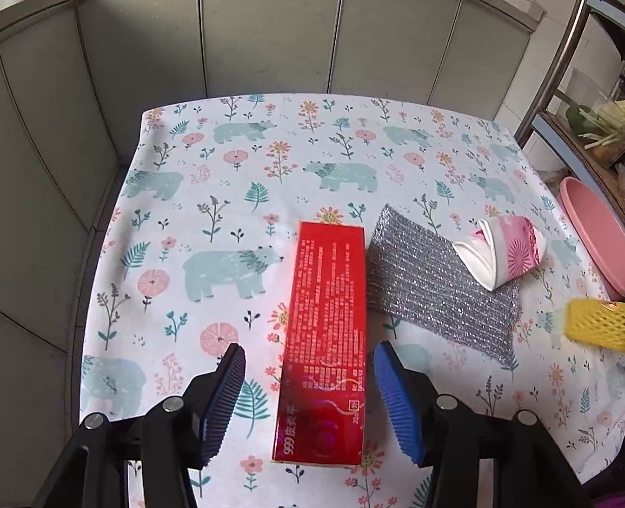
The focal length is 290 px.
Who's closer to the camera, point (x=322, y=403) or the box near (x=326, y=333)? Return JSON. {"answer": "point (x=322, y=403)"}
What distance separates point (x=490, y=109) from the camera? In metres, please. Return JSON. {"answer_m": 0.951}
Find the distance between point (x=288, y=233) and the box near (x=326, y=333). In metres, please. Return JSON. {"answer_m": 0.089}
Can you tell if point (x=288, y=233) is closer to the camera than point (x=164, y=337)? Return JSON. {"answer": false}
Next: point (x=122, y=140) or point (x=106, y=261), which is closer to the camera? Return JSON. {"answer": "point (x=106, y=261)"}
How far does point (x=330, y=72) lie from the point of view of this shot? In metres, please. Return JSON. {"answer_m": 0.806}
